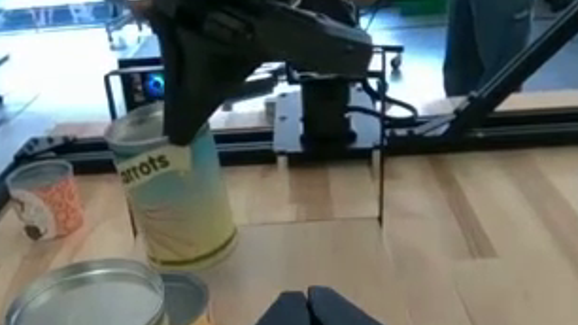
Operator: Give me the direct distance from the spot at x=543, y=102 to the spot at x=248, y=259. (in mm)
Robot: Around 505 mm
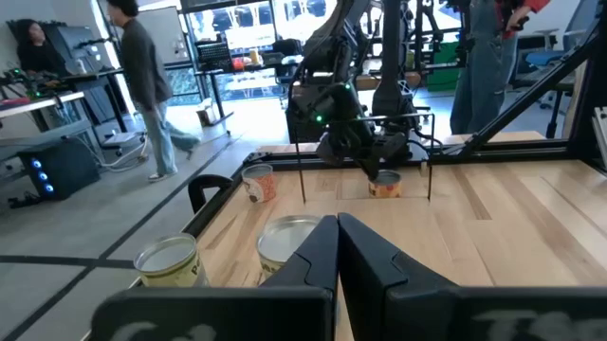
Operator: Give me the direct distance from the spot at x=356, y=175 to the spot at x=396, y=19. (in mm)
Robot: Around 323 mm
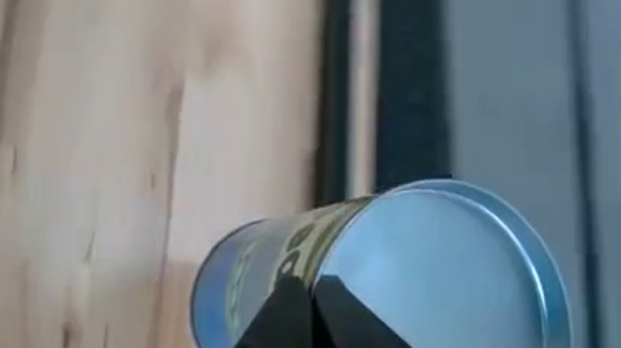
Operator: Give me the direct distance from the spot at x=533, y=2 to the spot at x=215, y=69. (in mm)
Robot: Around 1750 mm
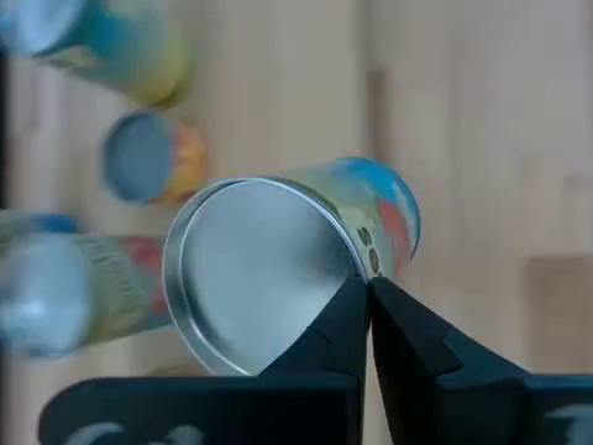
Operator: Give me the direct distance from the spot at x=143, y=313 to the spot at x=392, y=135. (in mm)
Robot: Around 208 mm
